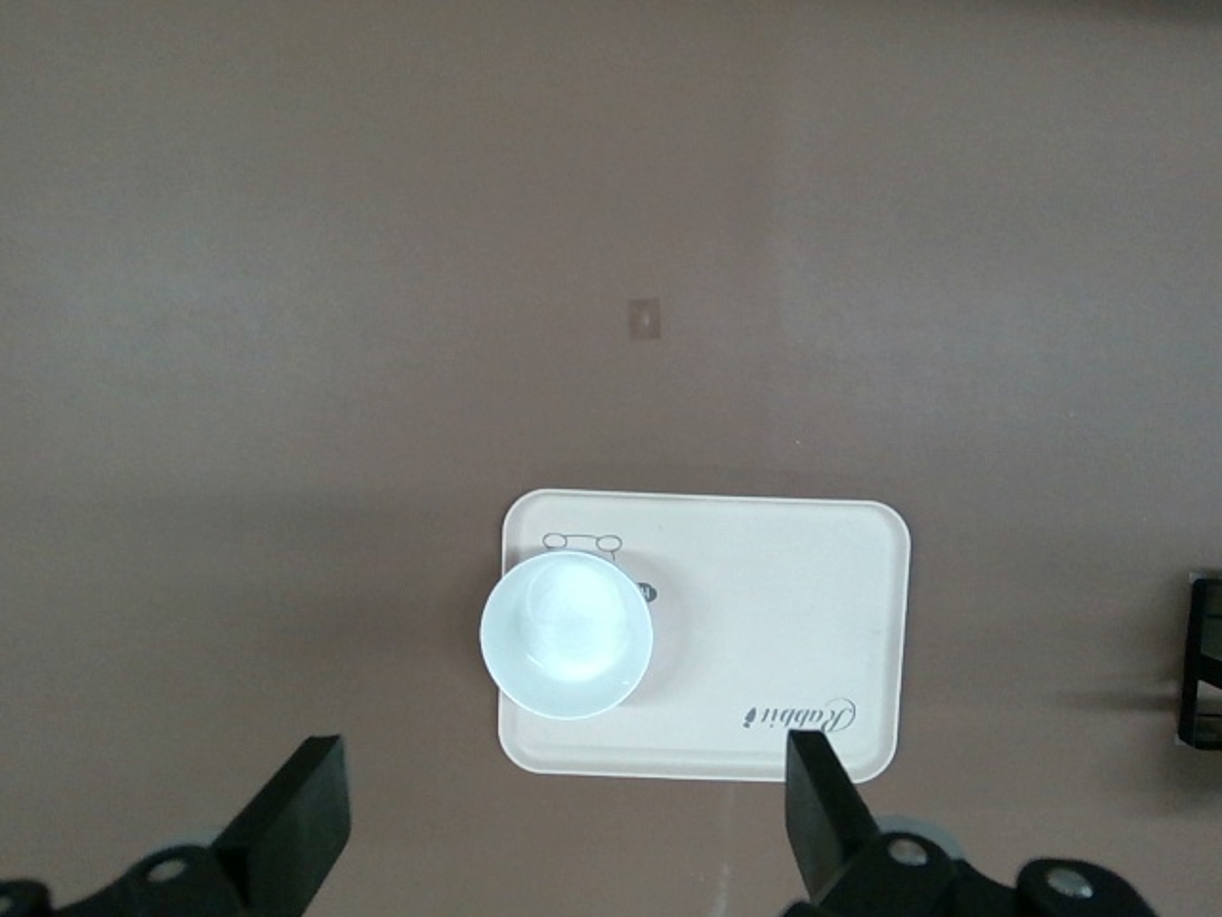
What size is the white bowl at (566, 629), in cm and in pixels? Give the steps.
Actual size ≈ 12.0 cm
Edges: (480, 634), (652, 634)
Apparent size = 652 - 480 = 172 px
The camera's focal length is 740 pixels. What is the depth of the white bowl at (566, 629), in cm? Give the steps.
Distance from the camera = focal length * actual size / apparent size = 740 * 12.0 / 172 = 51.6 cm
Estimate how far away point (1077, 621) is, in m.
0.57
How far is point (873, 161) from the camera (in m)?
0.54
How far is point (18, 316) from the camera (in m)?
0.55
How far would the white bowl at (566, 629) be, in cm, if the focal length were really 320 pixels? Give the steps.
Distance from the camera = focal length * actual size / apparent size = 320 * 12.0 / 172 = 22.3 cm
